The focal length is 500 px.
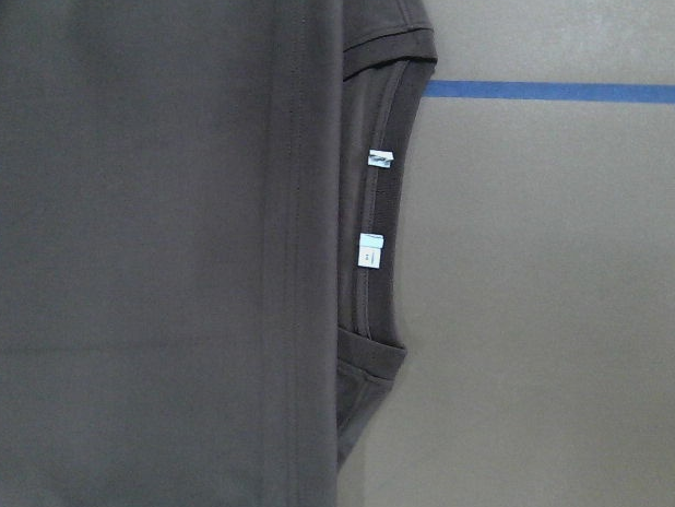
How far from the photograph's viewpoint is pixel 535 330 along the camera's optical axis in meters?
0.268

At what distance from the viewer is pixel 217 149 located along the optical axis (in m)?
0.310

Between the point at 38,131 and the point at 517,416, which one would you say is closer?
the point at 517,416

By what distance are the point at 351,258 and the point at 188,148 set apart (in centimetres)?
12.4

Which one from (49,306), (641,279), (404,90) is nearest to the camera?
(641,279)

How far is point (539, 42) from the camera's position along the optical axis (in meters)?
0.282

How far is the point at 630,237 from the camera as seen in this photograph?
0.866 feet

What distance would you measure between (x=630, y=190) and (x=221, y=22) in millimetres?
261

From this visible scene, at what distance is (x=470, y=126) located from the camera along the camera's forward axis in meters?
0.284

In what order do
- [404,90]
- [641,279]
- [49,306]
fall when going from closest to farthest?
[641,279], [404,90], [49,306]

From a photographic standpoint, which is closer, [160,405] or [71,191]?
[160,405]

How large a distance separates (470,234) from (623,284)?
0.081 m

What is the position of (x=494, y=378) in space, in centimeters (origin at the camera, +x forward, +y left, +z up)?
(26.9, -8.3, -6.7)

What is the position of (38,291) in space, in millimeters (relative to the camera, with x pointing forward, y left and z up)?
(322, 191, -24)

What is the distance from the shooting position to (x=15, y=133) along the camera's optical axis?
33.9 centimetres

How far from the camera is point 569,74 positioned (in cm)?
27.8

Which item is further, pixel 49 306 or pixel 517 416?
pixel 49 306

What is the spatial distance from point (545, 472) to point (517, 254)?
4.48 inches

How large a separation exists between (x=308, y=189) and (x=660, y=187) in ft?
0.617

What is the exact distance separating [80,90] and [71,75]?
13 millimetres

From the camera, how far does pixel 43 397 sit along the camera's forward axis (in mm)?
316

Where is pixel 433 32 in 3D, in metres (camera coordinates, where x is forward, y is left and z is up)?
(0.292, -0.055, 0.128)

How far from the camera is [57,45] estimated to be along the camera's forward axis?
34.0cm
